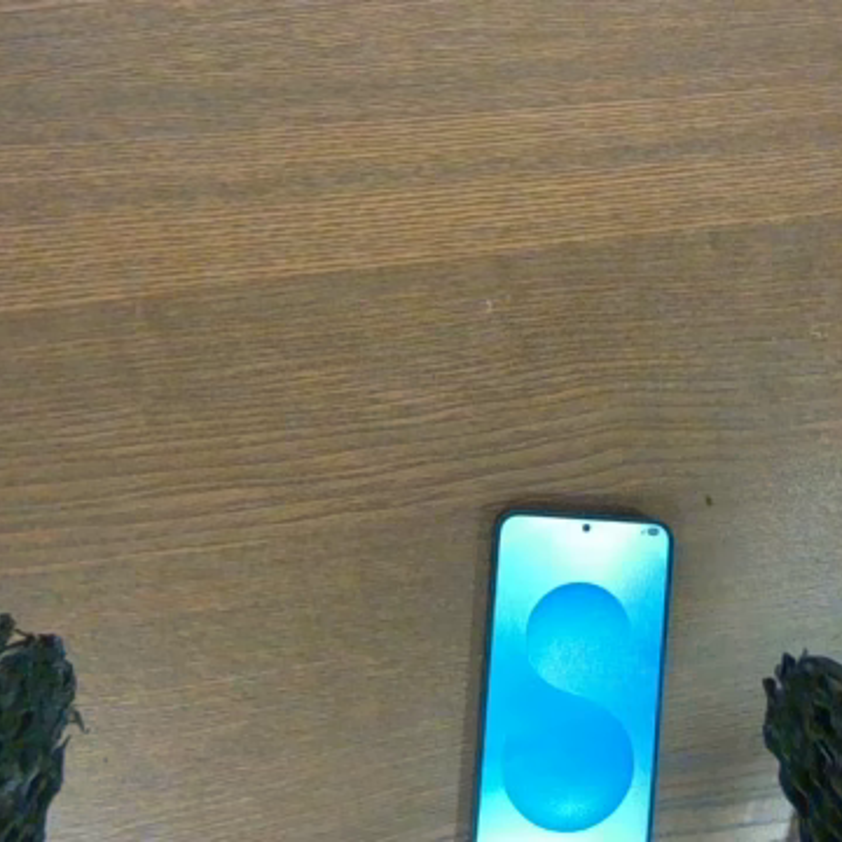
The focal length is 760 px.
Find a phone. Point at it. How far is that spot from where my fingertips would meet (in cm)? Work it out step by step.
Where the fingertips would meet: at (428, 690), depth ≈ 9.5 cm
Phone: at (578, 620), depth ≈ 31.7 cm
Forward = object depth - fingertip depth = 31.7 - 9.5 = 22.2 cm
Right of the fingertips ≈ 6.1 cm
Down from the fingertips ≈ 5.0 cm
Total distance = √(forward² + right² + down²) = √(22.2² + 6.1² + 5.0²) = 23.6 cm
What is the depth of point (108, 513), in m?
0.30
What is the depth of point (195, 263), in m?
0.31
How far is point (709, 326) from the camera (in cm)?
33.7
